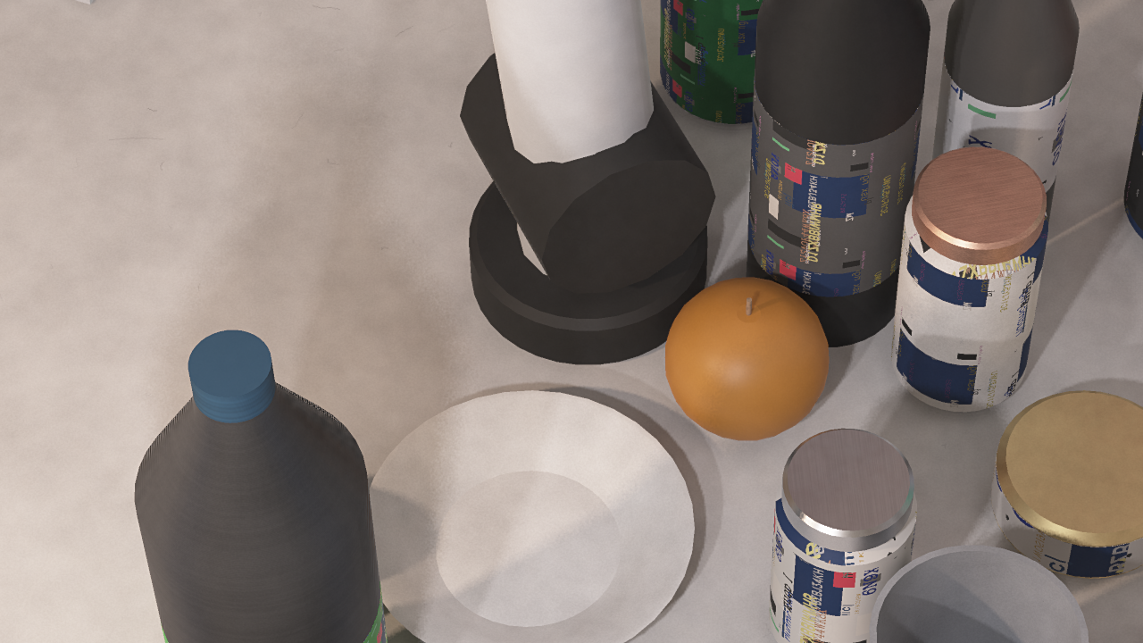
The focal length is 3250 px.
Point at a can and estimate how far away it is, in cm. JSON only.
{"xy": [1073, 484], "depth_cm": 145.8}
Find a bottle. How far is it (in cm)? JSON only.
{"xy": [257, 511], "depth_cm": 118.8}
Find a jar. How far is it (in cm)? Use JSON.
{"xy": [969, 279], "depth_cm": 143.8}
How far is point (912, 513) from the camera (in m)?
1.38
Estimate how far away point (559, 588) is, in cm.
146.7
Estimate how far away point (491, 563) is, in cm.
147.5
